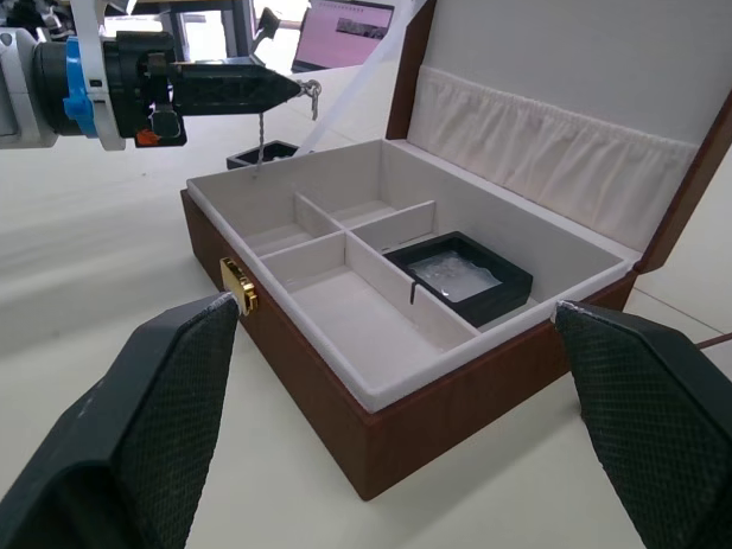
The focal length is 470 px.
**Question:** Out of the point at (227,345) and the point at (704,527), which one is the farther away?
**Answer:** point at (227,345)

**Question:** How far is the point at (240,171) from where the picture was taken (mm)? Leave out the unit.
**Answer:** 325

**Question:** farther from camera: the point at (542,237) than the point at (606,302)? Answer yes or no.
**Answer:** yes

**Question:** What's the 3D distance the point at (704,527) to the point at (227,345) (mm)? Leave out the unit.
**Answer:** 83

